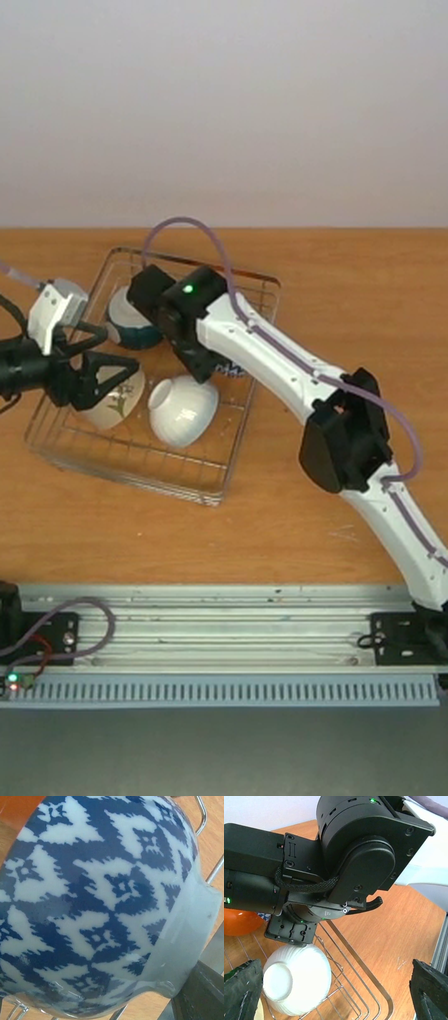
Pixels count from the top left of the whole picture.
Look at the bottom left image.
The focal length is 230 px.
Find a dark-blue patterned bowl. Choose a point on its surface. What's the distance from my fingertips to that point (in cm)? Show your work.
Where the fingertips would meet: at (87, 962), depth ≈ 9.5 cm
Dark-blue patterned bowl: at (93, 894), depth ≈ 6.0 cm
Ahead = object depth - fingertip depth = 6.0 - 9.5 = -3.5 cm
Right of the fingertips ≈ 0.1 cm
Down from the fingertips ≈ -3.0 cm
Total distance = √(ahead² + right² + down²) = √((-3.5)² + 0.1² + (-3.0)²) = 4.6 cm
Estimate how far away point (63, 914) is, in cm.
6.0
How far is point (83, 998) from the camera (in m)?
0.07
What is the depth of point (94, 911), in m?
0.06
